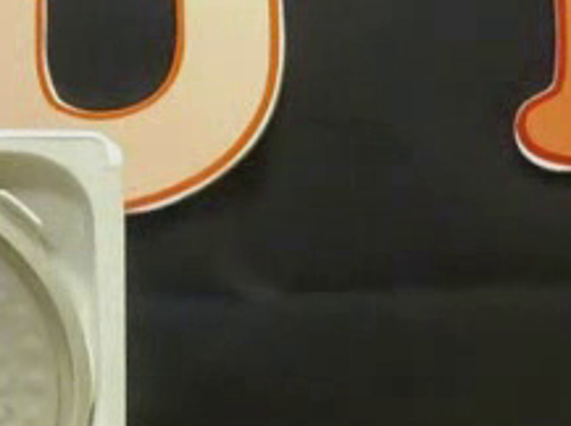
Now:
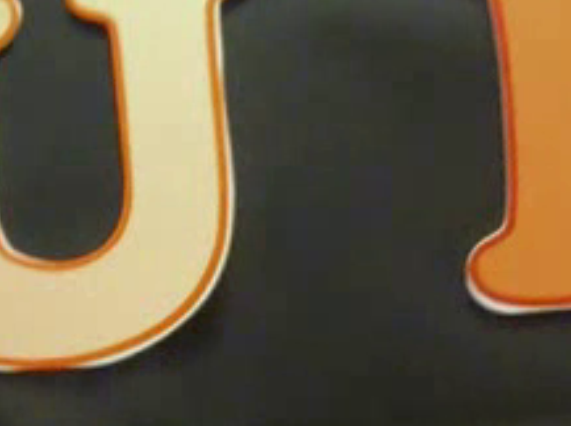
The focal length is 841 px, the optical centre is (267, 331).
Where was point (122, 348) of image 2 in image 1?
[168, 193]
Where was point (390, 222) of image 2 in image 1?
[439, 79]
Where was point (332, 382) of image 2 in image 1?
[375, 238]
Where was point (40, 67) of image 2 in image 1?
out of view
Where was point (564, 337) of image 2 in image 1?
out of view
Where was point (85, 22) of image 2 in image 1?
out of view
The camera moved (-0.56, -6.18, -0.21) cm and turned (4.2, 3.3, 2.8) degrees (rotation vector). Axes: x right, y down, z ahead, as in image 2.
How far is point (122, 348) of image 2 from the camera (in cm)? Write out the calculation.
In image 1: (168, 193)
Lens distortion: too large to triangulate
Depth ≈ 50.4 cm
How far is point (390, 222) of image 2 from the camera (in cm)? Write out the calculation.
In image 1: (439, 79)
Lens distortion: too large to triangulate
Depth ≈ 46.4 cm
